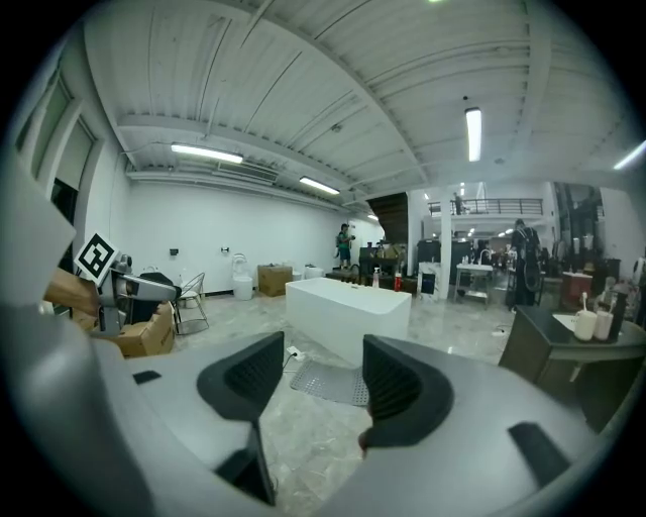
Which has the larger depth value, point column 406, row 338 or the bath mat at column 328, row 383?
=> Point column 406, row 338.
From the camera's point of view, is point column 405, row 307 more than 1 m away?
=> Yes.
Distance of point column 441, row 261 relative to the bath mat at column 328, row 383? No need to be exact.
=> 3.4 m.
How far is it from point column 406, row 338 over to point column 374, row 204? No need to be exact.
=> 4.2 m.
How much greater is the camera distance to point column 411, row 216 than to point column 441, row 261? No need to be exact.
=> 0.7 m.
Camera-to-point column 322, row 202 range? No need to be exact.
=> 4.5 m.
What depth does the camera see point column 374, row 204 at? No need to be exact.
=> 4.7 m.
